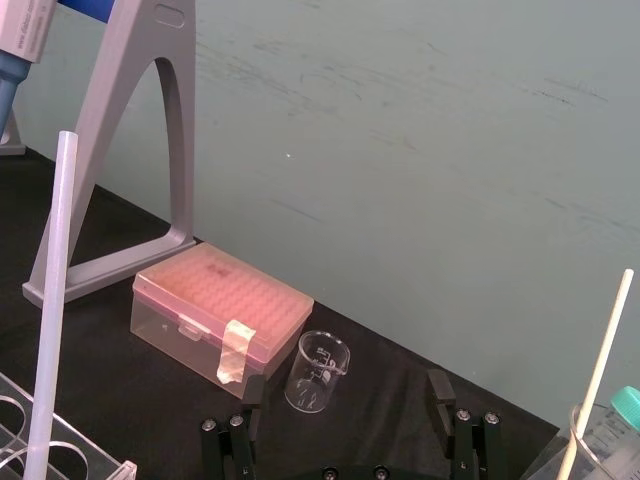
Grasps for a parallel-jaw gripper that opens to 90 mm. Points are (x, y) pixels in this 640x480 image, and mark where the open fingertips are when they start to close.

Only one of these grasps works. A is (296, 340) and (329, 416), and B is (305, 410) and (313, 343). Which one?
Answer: B

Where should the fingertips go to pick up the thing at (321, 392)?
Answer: [[281, 378], [343, 376]]

